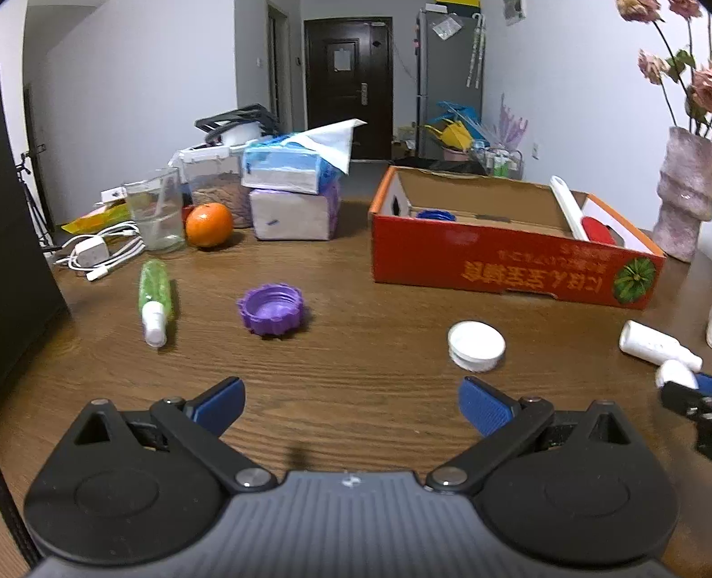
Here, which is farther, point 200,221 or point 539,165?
point 539,165

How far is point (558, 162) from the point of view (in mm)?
1335

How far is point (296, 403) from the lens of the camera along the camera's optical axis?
0.208m

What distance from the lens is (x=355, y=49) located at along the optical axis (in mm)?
3650

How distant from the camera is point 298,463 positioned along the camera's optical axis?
170mm

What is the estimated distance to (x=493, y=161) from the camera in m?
1.744

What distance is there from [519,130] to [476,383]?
2.174 metres

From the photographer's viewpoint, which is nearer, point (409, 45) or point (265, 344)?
point (265, 344)

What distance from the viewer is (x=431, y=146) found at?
2.734 metres

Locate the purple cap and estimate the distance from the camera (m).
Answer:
[271, 308], 0.276 m

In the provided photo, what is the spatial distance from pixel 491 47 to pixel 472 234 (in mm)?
2759

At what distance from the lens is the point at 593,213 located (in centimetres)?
40.8

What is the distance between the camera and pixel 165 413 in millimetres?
80

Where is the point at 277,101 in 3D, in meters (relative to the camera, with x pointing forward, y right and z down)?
(3.324, -0.885, -2.129)

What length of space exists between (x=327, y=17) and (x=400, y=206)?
4.602 meters

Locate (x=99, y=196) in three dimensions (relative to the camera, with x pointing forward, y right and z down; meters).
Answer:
(2.570, -2.582, -0.952)

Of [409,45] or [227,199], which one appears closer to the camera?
[227,199]

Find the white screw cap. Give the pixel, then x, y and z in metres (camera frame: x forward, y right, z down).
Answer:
(476,346), at (0.227, 0.086, 0.041)

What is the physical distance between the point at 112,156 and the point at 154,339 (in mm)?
3260
